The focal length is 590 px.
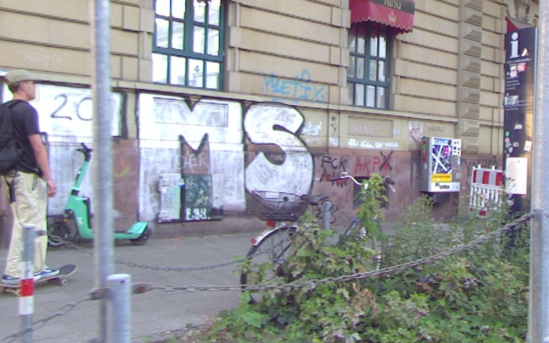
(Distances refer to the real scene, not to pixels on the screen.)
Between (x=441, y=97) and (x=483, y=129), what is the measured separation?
1.64 m

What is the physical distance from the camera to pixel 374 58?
10.8 meters

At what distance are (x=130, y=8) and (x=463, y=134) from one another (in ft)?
23.1

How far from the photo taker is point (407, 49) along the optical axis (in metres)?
11.2

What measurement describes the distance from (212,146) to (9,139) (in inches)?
149

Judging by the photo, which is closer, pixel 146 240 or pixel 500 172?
pixel 500 172

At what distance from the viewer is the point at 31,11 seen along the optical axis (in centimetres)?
744

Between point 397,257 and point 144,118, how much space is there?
14.0ft

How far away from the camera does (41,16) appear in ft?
24.7

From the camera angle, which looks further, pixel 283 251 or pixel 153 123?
pixel 153 123

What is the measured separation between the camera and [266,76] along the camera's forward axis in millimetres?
9347

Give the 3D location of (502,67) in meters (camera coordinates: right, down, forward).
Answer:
(2.71, -1.20, 6.75)

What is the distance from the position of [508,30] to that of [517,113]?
791 centimetres

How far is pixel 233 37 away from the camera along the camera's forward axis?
8.91 metres

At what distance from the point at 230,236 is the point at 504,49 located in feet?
14.3

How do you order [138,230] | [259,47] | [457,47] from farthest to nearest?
[457,47] > [259,47] > [138,230]

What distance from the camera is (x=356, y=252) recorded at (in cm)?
469

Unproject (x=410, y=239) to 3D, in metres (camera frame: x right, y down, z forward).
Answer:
(1.22, 0.59, 5.21)

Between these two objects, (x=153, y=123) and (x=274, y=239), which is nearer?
(x=274, y=239)

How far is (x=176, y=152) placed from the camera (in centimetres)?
849

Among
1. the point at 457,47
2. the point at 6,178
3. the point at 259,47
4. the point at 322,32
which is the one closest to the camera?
the point at 6,178

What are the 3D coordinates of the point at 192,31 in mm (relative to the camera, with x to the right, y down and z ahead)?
(-1147, -1926, 8723)

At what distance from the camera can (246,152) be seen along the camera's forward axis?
9.06 metres
